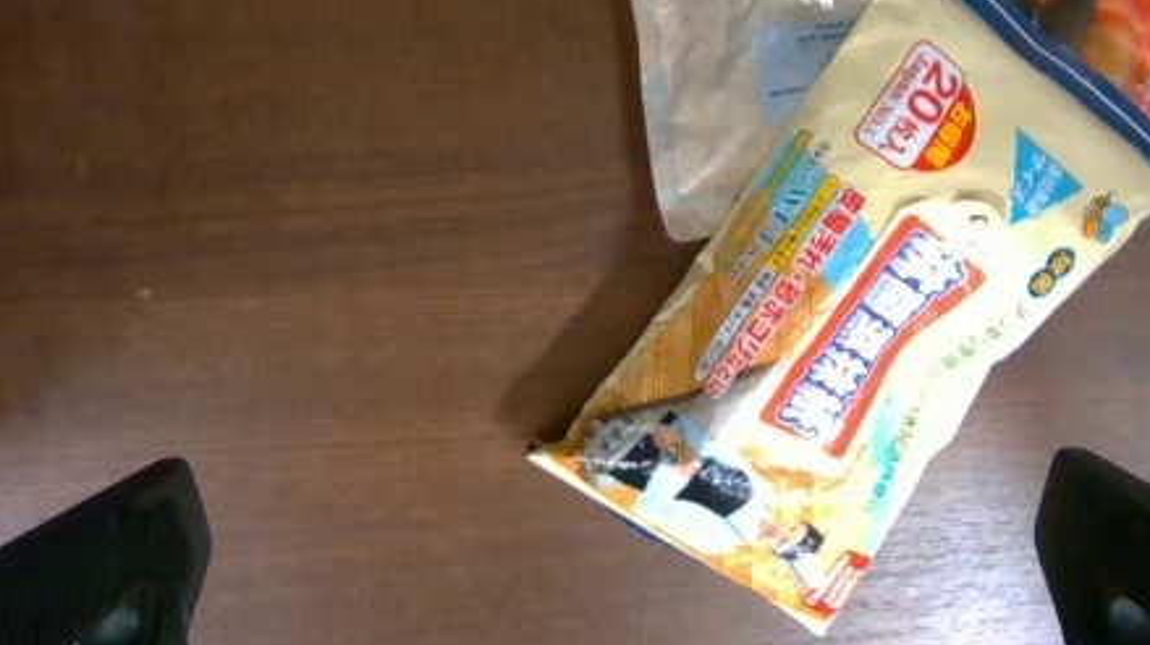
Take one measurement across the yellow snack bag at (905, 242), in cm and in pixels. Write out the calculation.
True size ~ 21.2 cm
Endpoints: (656, 534), (1066, 54)
Size in the image = sqrt((1066 - 656)**2 + (534 - 54)**2) = 631 px
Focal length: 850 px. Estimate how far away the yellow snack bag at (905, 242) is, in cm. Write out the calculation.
Distance from the camera = focal length * true size / size in the image = 850 * 21.2 / 631 = 28.6 cm
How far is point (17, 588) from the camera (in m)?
0.067
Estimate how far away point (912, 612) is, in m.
0.344
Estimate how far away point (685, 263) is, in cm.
31.7
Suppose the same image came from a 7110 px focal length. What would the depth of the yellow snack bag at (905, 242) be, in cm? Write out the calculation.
Distance from the camera = focal length * true size / size in the image = 7110 * 21.2 / 631 = 238.9 cm
